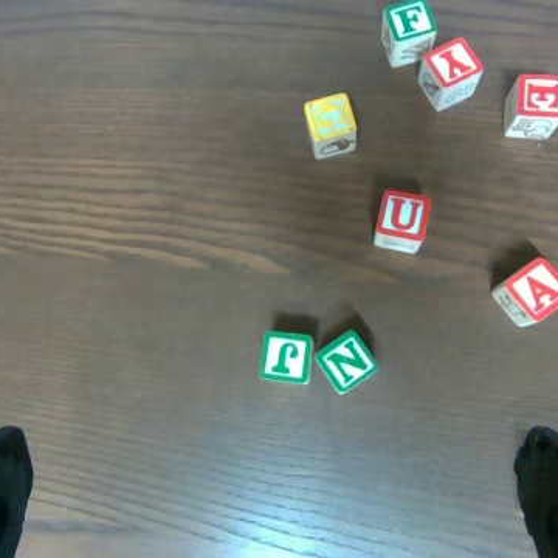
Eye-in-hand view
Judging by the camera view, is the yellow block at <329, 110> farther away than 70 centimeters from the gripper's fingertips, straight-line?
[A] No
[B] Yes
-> A
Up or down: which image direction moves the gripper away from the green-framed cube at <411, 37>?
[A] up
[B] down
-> B
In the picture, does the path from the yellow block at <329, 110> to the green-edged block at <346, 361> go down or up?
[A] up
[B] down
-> B
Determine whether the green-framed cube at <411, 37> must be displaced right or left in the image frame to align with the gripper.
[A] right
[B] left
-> B
